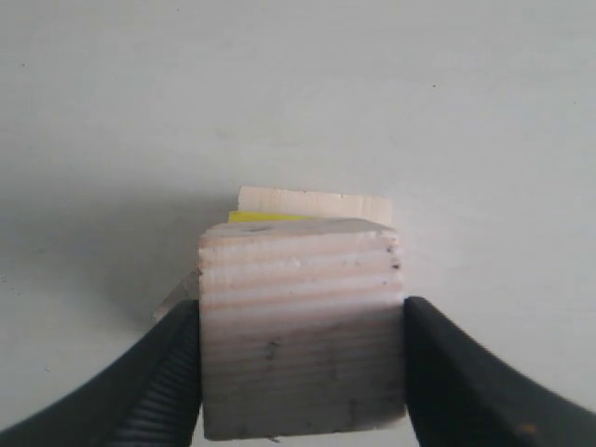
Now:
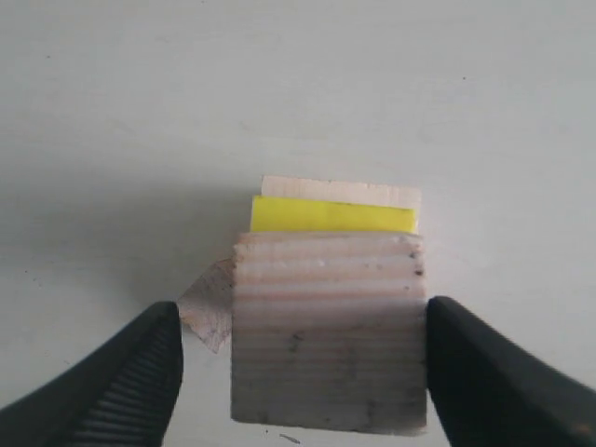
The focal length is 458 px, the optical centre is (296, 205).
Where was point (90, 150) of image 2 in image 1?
[66, 159]
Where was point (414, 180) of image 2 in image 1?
[387, 186]
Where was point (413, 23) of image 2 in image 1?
[385, 34]
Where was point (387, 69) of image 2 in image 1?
[360, 78]
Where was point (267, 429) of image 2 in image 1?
hidden
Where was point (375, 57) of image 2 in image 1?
[348, 67]
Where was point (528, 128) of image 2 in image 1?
[494, 136]
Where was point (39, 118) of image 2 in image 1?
[13, 127]
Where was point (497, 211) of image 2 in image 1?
[466, 216]
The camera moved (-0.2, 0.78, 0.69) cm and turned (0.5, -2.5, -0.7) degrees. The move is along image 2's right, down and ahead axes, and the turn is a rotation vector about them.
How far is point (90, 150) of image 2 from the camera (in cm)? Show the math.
Match in image 1: (66, 159)
Lens distortion: small
Corrected for the turn = (66, 159) rotated by (-0.5, 2.5, 0.7) degrees = (91, 161)
Shift in y = 161 - 150 = 11 px
Pixels from centre = 161 - 205 = -44 px
Depth = (focal length · move down - pixels from centre · move ahead) / shift = (458 · 0.78 - (-44) · 0.69) / 11 = (357.24 - (-30.36)) / 11 = 387.6 / 11 = 35.2 cm
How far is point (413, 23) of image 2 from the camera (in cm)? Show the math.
Match in image 1: (385, 34)
Lens distortion: small
Corrected for the turn = (385, 34) rotated by (-0.5, 2.5, 0.7) degrees = (408, 38)
Shift in y = 38 - 23 = 15 px
Pixels from centre = 38 - 205 = -167 px
Depth = (focal length · move down - pixels from centre · move ahead) / shift = (458 · 0.78 - (-167) · 0.69) / 15 = (357.24 - (-115.23)) / 15 = 472.47 / 15 = 31.5 cm
